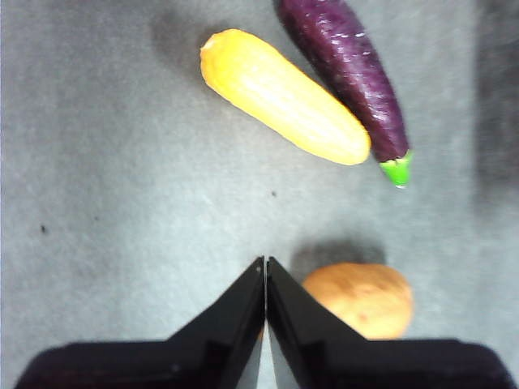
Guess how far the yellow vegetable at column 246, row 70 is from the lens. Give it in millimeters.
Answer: About 215 millimeters.
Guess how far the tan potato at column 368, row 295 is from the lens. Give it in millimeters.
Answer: About 251 millimeters.
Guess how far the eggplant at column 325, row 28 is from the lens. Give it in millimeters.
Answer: About 235 millimeters.
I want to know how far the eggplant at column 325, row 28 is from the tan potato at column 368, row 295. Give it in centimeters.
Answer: About 17.8 centimeters.
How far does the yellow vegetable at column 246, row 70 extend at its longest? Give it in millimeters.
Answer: About 135 millimeters.
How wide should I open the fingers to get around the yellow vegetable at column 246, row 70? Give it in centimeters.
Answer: About 4.0 centimeters.
